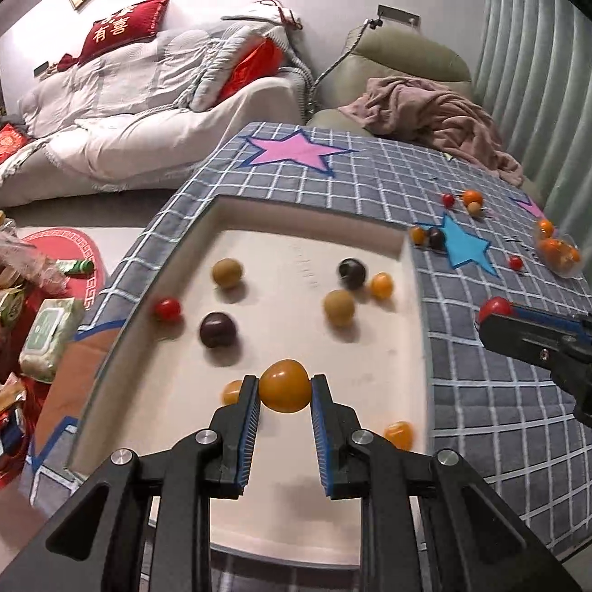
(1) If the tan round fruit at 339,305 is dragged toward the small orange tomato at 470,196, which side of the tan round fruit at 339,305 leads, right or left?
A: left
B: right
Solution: B
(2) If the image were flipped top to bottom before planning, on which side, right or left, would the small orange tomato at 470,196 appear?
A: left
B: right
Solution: B
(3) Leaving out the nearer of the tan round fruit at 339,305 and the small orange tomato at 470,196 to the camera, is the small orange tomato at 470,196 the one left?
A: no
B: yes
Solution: B
